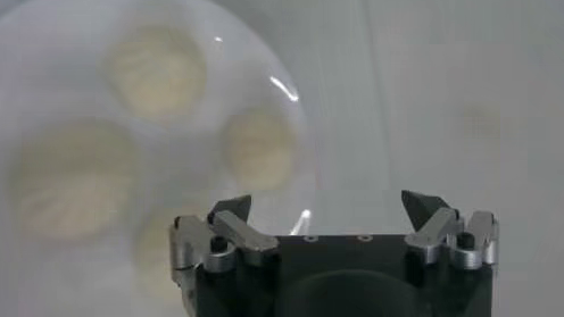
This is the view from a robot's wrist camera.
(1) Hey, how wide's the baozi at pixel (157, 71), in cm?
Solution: 8.7cm
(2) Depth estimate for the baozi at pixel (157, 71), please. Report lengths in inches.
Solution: 13.2in
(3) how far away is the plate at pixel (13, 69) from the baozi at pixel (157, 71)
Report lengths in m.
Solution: 0.106m
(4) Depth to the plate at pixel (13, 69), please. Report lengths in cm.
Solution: 25.3cm
